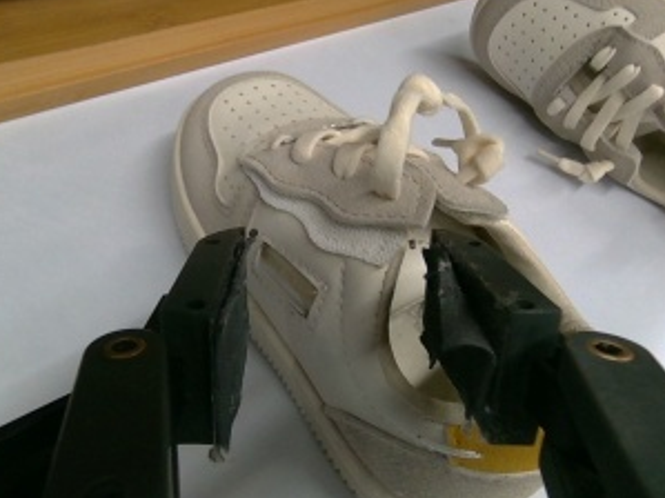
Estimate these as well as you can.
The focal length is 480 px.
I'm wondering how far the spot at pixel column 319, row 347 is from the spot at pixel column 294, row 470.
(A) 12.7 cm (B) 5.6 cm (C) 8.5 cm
(B)

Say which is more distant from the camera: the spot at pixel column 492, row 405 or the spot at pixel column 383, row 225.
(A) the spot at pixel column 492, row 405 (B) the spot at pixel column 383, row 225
(B)

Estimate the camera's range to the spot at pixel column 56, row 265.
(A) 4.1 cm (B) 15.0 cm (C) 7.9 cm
(B)

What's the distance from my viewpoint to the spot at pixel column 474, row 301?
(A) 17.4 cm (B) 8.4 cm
(B)

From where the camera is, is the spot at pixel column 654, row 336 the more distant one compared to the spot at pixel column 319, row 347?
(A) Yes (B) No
(A)

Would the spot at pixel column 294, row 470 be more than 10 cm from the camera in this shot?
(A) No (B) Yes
(B)

